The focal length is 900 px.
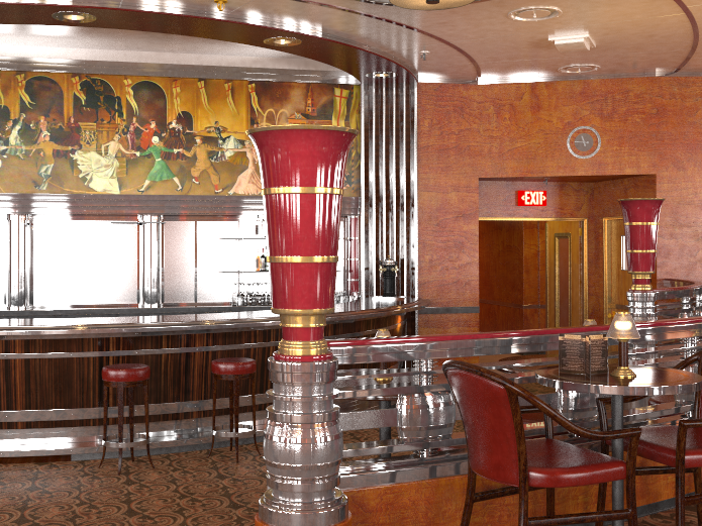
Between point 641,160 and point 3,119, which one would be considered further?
point 641,160

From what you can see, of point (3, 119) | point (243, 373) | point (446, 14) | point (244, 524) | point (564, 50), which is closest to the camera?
point (244, 524)

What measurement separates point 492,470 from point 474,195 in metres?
7.58

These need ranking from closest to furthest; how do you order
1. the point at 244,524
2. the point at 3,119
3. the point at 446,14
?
the point at 244,524, the point at 446,14, the point at 3,119

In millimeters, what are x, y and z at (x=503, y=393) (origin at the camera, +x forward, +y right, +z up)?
(3106, 524, -448)

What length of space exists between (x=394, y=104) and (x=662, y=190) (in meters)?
3.19

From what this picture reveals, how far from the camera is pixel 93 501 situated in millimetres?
5769

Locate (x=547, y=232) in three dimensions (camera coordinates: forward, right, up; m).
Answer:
(12.31, 2.69, 0.42)

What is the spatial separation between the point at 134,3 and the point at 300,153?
15.9ft

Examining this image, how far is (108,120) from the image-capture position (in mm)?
9809

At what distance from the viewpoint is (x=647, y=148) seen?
1019cm

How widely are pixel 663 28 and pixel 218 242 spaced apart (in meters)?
5.24

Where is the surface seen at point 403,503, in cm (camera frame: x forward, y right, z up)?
(349, 20, -93)

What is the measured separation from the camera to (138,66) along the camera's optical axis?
9.81m

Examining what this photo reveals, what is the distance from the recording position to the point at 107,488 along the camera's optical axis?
6.08 m

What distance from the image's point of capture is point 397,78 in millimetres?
10085

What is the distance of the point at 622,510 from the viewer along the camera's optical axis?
3.26 metres

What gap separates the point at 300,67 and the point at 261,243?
2.10 m

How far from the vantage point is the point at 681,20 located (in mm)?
7846

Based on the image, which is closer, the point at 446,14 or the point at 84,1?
the point at 84,1

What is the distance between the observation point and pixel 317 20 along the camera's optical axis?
25.4ft

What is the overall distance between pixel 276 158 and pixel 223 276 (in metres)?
7.56

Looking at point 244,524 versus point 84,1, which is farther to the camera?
point 84,1
